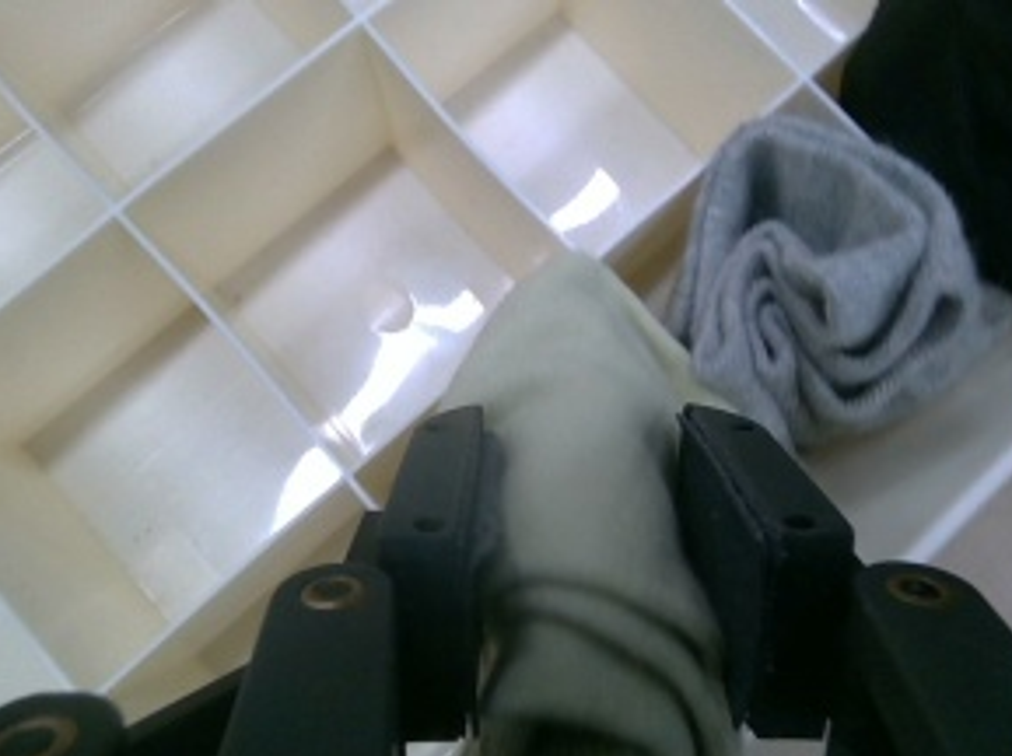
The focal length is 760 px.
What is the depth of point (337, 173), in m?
0.179
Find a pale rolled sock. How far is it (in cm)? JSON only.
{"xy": [593, 579], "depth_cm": 8.4}
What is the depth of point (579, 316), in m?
0.110
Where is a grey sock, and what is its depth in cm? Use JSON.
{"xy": [838, 292], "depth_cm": 11.2}
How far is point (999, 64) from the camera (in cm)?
12.1
